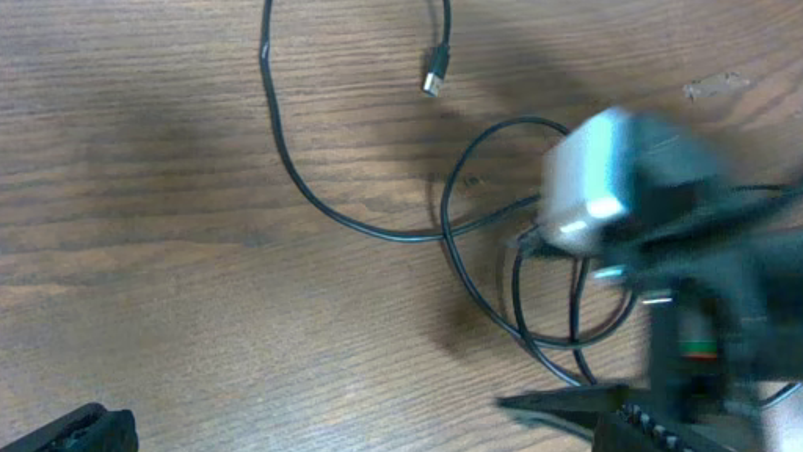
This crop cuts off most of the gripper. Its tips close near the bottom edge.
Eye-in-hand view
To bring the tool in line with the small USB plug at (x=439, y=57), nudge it right.
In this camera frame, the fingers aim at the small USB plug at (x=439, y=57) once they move up.
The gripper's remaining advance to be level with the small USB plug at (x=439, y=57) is 30.6 cm.
